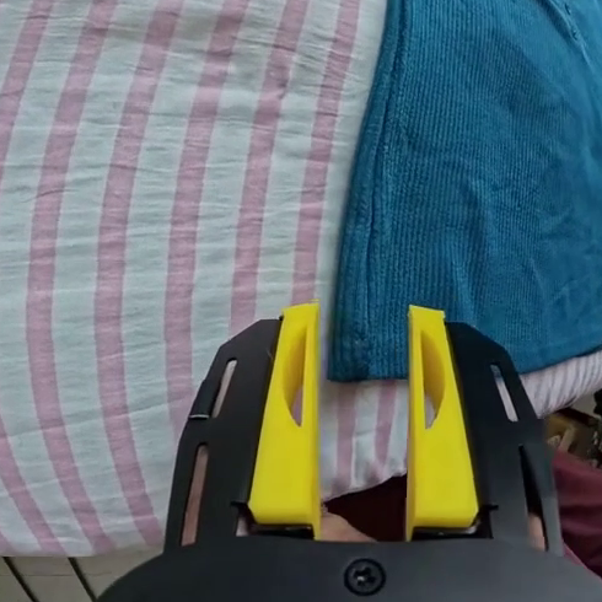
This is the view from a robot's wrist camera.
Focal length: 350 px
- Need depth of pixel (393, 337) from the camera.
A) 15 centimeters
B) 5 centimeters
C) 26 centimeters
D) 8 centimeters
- C) 26 centimeters
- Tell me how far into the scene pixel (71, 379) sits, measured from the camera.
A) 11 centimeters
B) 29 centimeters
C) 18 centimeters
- C) 18 centimeters
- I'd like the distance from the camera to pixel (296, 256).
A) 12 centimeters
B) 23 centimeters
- B) 23 centimeters
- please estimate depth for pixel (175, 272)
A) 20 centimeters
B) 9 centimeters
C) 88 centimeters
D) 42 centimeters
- A) 20 centimeters
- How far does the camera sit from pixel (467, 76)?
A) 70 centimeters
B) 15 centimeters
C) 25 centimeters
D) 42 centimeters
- C) 25 centimeters
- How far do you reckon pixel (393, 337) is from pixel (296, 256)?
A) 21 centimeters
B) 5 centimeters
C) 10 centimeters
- C) 10 centimeters
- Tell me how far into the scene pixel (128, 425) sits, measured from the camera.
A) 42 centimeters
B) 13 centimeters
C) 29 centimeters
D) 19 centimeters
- D) 19 centimeters
